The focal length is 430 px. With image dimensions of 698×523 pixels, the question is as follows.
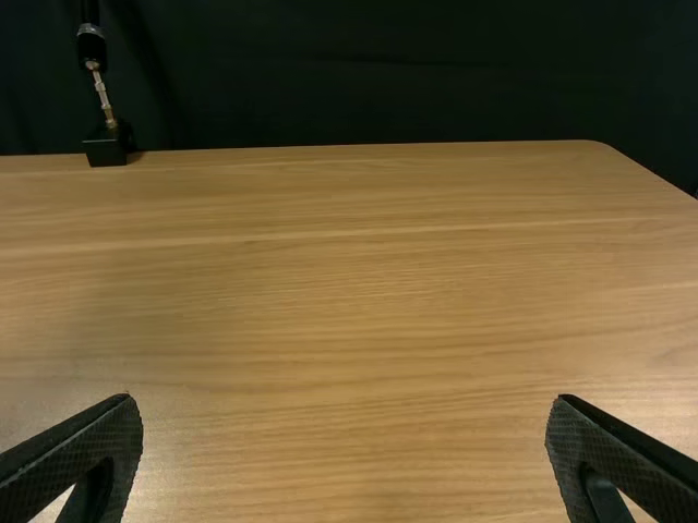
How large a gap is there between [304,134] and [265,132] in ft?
0.201

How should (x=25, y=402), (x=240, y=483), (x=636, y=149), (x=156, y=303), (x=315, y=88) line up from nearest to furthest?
(x=240, y=483) < (x=25, y=402) < (x=156, y=303) < (x=315, y=88) < (x=636, y=149)

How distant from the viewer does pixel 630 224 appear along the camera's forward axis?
0.437 m

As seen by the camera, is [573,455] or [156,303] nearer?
[573,455]

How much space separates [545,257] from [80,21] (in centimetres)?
65.0

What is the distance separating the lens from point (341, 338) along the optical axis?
307 mm

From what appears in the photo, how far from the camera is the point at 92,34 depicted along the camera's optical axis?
1.675 feet

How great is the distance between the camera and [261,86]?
0.625 meters

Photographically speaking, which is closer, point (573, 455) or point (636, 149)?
point (573, 455)

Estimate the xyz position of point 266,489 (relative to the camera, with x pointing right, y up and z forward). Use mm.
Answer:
(-39, -119, 220)

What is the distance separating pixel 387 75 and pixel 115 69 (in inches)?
15.54

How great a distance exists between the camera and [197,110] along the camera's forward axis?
0.640 m

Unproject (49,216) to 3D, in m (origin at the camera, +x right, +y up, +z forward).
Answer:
(-0.309, 0.050, 0.443)

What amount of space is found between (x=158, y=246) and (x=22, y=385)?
0.531 ft

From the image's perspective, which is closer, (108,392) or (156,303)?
(108,392)

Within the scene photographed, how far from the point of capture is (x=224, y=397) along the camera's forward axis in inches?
10.45

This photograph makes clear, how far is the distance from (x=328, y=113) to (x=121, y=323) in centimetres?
45.7

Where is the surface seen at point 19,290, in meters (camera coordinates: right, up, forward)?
(-0.267, -0.022, 0.346)

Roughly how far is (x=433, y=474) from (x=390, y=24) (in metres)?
0.573

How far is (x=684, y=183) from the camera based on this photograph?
74.0cm

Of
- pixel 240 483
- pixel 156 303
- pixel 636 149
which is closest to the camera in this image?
pixel 240 483

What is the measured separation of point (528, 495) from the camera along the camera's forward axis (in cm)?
21.9

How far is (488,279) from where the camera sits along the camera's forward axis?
36.3 centimetres
